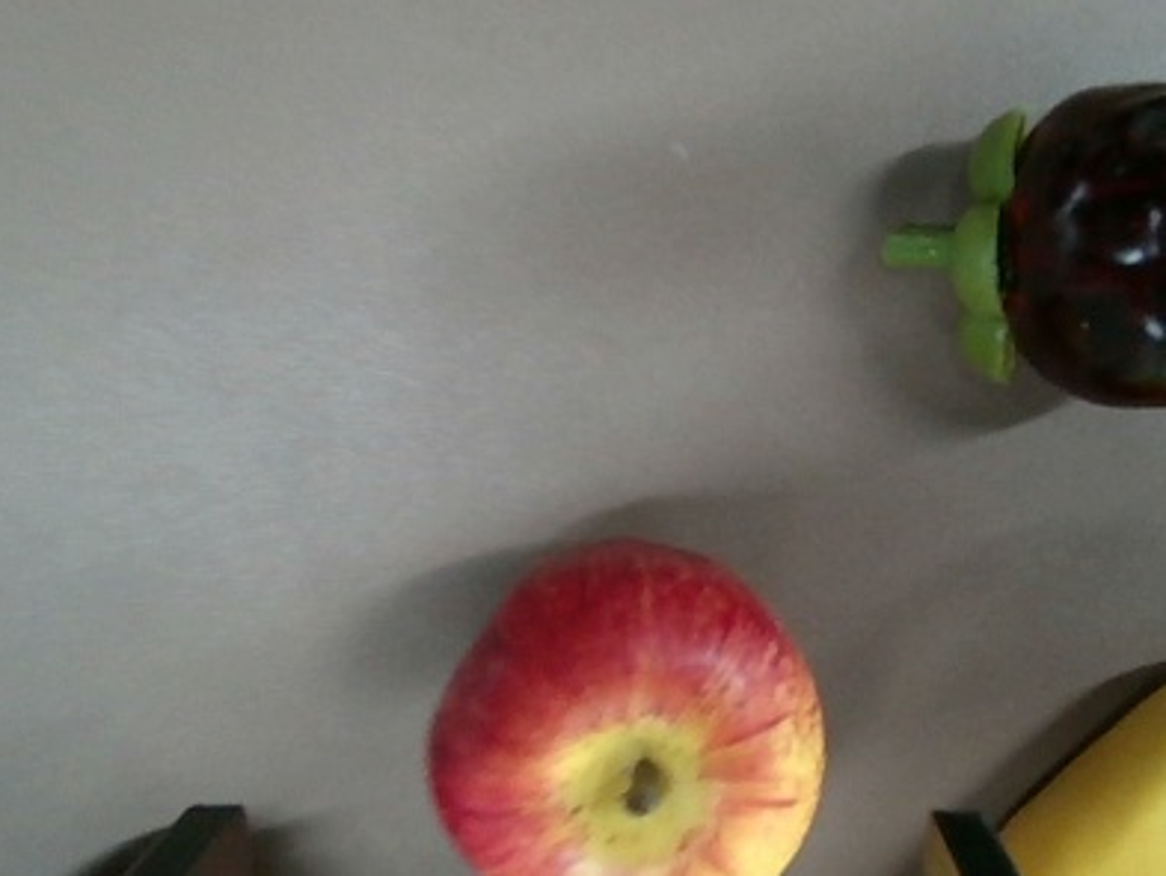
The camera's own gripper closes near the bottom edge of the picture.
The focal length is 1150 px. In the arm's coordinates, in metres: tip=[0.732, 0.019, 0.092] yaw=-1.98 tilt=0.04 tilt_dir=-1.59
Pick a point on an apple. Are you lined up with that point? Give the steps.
Apple: at (627, 752)
Spot straight below the gripper: (591, 784)
Gap right in the image ≈ 0.007 m
Gap up in the image ≈ 0.005 m
Image right, in the arm's axes = (cos(yaw), sin(yaw)) = (cos(-1.98), sin(-1.98)) = (-0.398, -0.917)
Image up, in the arm's axes = (-sin(yaw), cos(yaw)) = (0.917, -0.398)
Move = gap right * image right + gap up * image up = 0.007 * (-0.398, -0.917) + 0.005 * (0.917, -0.398) = (0.002, -0.008) m
New position = tip + move = (0.732, 0.019) + (0.002, -0.008) = (0.734, 0.011) m
Distance to move = sqrt(0.002^2 + (-0.008)^2) = 0.008 m
Lined up (within 0.02 m)? 0.008 < 0.02, so yes
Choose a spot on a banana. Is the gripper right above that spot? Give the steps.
Banana: at (1161, 824)
Spot straight below the gripper: (591, 784)
Gap right in the image ≈ 0.115 m
Gap up in the image ≈ -0.024 m
Image right, in the arm's axes = (cos(yaw), sin(yaw)) = (cos(-1.98), sin(-1.98)) = (-0.398, -0.917)
Image up, in the arm's axes = (-sin(yaw), cos(yaw)) = (0.917, -0.398)
Move = gap right * image right + gap up * image up = 0.115 * (-0.398, -0.917) + (-0.024) * (0.917, -0.398) = (-0.068, -0.096) m
New position = tip + move = (0.732, 0.019) + (-0.068, -0.096) = (0.664, -0.077) m
Distance to move = sqrt((-0.068)^2 + (-0.096)^2) = 0.118 m
Lined up (within 0.02 m)? 0.118 >= 0.02, so no
